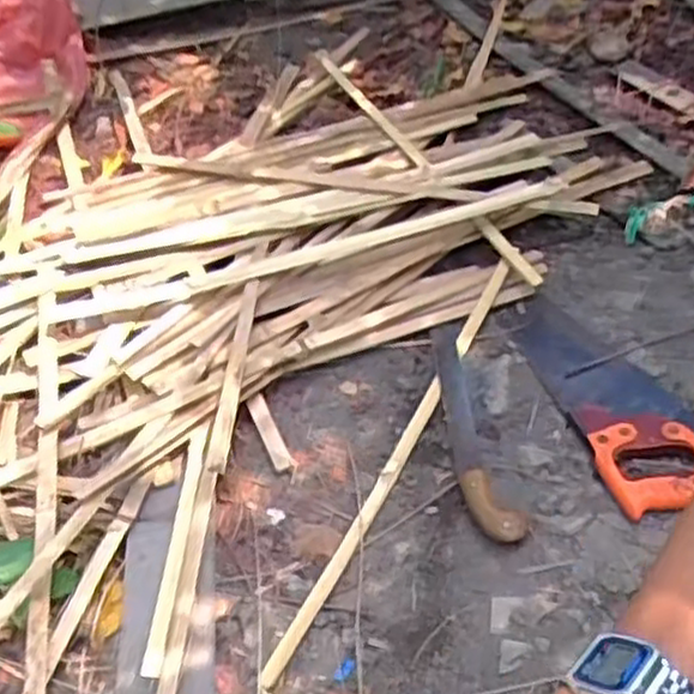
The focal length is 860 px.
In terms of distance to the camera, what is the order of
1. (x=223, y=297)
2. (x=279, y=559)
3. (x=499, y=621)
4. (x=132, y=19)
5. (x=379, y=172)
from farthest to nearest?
(x=132, y=19) > (x=379, y=172) > (x=223, y=297) > (x=279, y=559) > (x=499, y=621)

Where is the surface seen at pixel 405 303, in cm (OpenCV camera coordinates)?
(7.4, -5.2, 106.6)

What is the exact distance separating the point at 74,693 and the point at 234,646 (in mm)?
158

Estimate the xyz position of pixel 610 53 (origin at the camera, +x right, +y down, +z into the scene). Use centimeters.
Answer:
(42.6, -47.0, 140.2)

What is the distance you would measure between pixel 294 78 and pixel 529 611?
96.8cm

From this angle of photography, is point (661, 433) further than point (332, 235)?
No

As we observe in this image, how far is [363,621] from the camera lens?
33.75 inches

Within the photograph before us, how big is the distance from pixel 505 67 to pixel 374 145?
0.295 meters

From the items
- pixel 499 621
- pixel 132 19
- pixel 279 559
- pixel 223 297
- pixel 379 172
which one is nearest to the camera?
pixel 499 621

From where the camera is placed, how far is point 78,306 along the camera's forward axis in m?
1.079

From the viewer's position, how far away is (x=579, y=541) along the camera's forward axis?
863 millimetres

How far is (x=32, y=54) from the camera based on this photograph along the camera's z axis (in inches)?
56.95

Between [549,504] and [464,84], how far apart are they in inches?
29.12

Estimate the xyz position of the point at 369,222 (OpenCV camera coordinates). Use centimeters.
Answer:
(3.1, -15.9, 112.3)

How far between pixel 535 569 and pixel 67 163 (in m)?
0.935

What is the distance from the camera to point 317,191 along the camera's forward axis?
3.859 ft

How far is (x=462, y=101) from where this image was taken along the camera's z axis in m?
1.328

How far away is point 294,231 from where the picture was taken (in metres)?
1.125

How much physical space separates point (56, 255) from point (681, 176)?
2.740 ft

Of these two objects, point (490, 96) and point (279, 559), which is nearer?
point (279, 559)

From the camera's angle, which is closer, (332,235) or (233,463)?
(233,463)

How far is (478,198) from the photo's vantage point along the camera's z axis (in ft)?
3.694

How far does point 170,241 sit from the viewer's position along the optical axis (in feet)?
3.708
